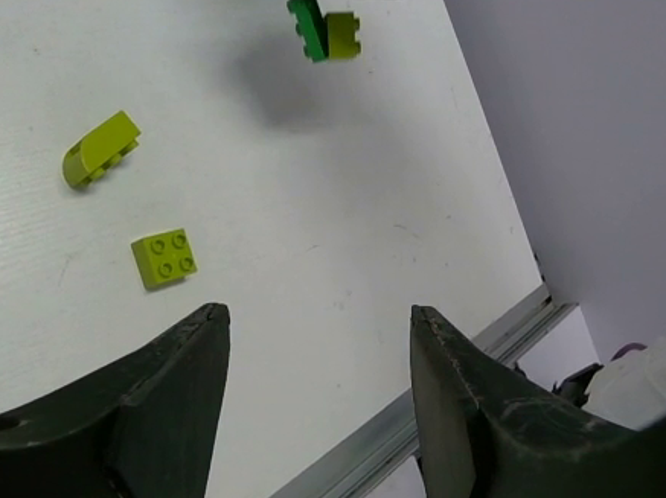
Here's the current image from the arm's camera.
Planning a pinch grasp on the yellow-green lego seen at (101,150): how wide is it? -> 2.3 centimeters
Planning a pinch grasp on the green lego seen at (162,256): how wide is it? -> 3.5 centimeters
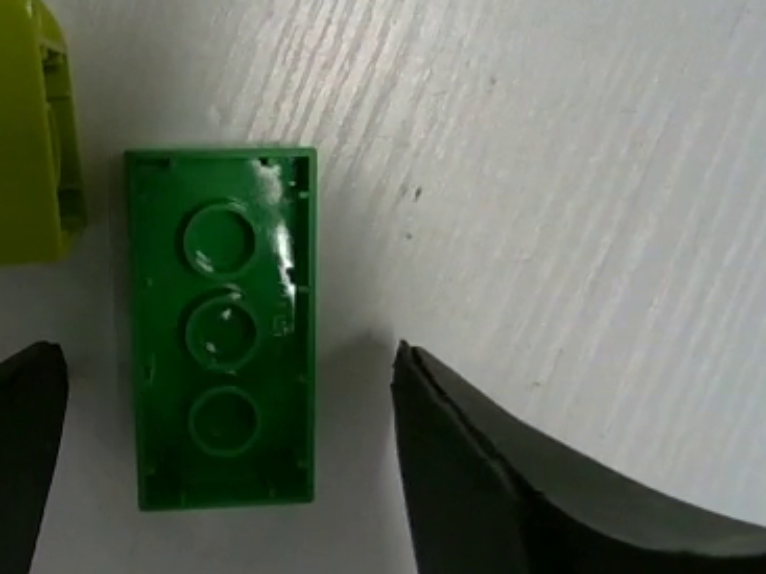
Planning a pinch grasp on the dark green lego seen at (222,220): how wide is it? -> 3.1 centimeters
